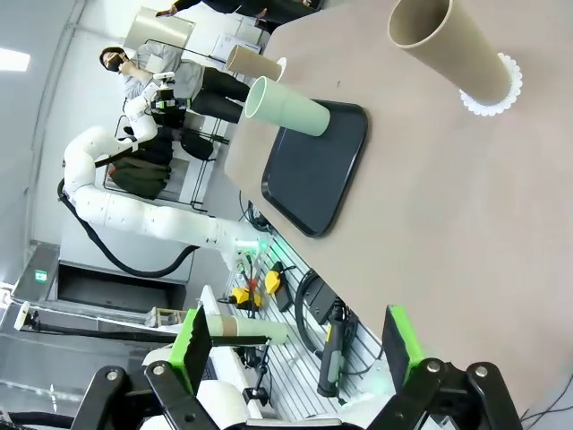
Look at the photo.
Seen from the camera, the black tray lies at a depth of 0.68 m.
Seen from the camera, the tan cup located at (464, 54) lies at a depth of 0.26 m.
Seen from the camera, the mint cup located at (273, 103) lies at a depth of 0.57 m.
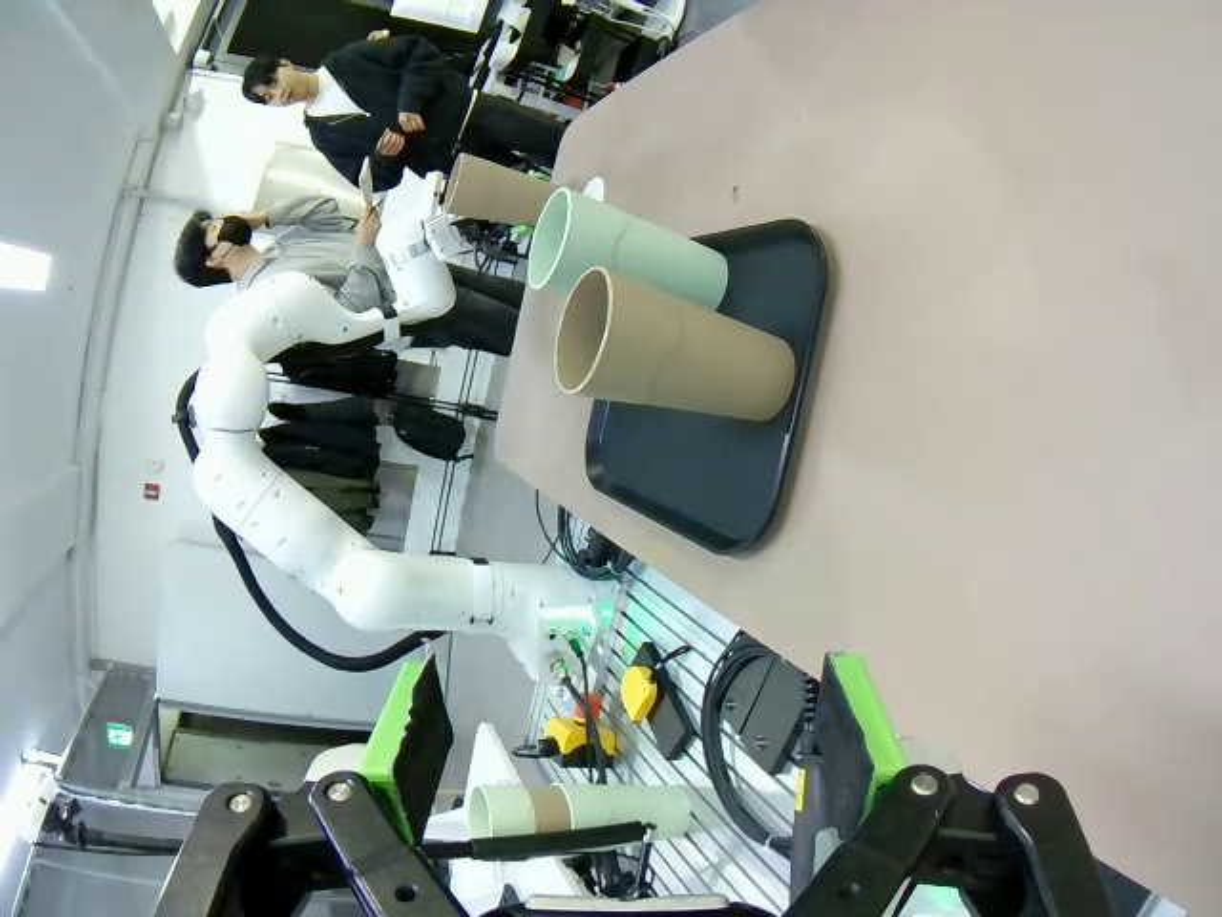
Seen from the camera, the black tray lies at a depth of 0.59 m.
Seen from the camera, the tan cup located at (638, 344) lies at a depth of 0.42 m.
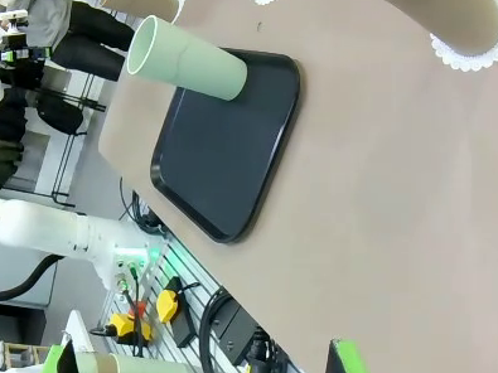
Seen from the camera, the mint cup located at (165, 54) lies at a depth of 0.57 m.
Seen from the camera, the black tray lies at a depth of 0.68 m.
